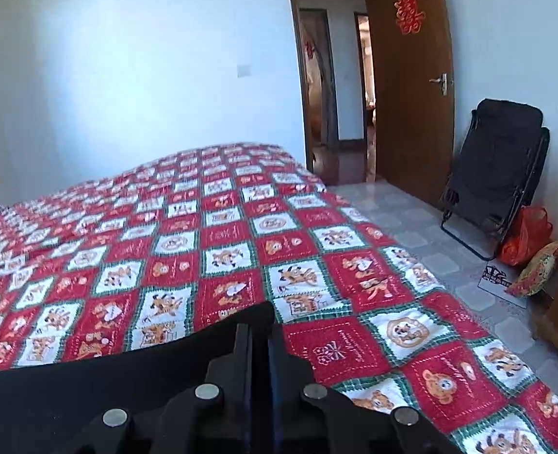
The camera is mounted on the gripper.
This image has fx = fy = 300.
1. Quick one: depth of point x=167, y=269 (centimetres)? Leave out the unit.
47.1
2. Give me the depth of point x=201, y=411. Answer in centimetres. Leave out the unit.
6.5
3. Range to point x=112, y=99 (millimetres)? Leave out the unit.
1844
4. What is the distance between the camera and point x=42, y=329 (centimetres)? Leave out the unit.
33.2
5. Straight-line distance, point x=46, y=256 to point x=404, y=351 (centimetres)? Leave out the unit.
73.6
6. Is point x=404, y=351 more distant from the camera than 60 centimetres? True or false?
False
